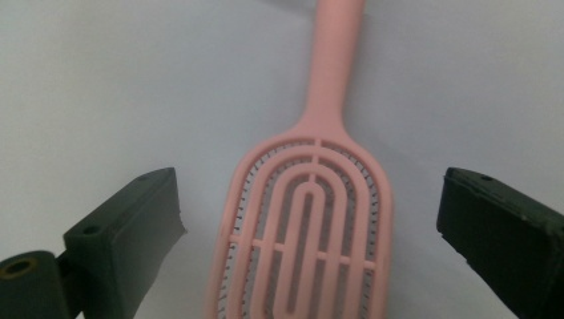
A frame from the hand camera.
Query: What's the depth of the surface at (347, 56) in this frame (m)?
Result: 0.16
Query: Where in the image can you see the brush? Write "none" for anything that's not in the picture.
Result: (313, 219)
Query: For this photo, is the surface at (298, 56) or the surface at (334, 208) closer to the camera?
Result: surface at (334, 208)
